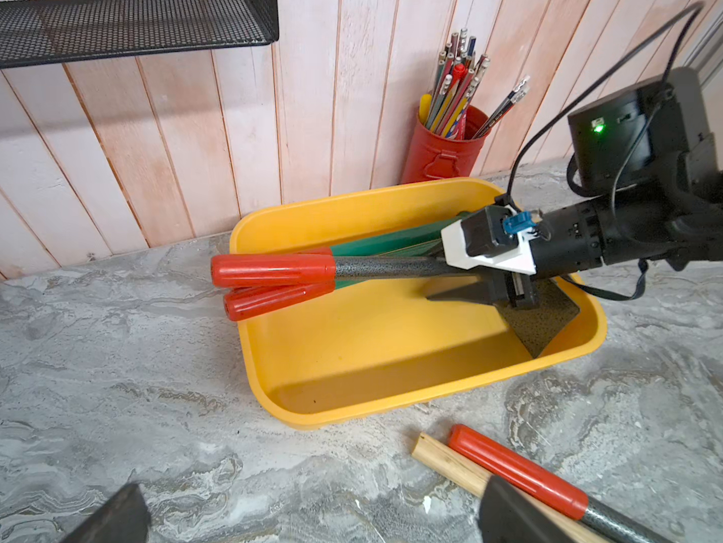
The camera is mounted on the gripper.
**If the gripper moves 5 cm in the direction it points, is it still short of the speckled grey shaft near (623, 530), or not?
a: Yes b: No**
a

**To line the hand up with the speckled grey shaft near (623, 530), how far left or right, and how far up or down?
a: right: 25.4 cm, down: 19.4 cm b: left: 25.4 cm, down: 19.4 cm c: left: 25.4 cm, up: 19.4 cm d: right: 25.4 cm, up: 19.4 cm**
a

**do i go right to grab the storage box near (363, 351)?
a: No b: Yes**
b

**Quick check: fingertips to the storage box, along the approach axis, how far?
a: 25.0 cm b: 54.7 cm c: 119.7 cm**
a

